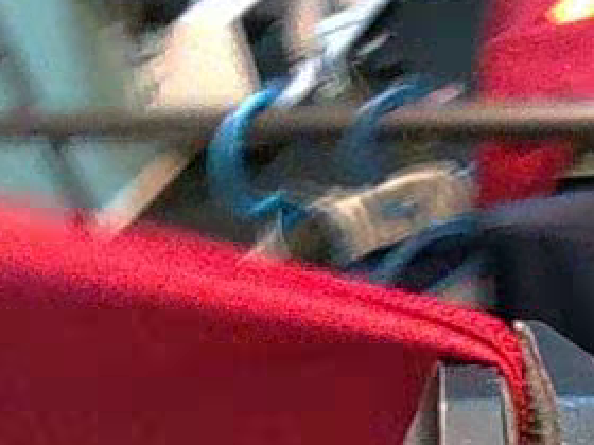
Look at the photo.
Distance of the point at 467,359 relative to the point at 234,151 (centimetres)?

28.1 cm

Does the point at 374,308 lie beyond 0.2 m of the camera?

No

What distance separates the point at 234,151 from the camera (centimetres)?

37.0 cm

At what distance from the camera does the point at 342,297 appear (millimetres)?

106 mm

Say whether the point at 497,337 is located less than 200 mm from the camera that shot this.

Yes

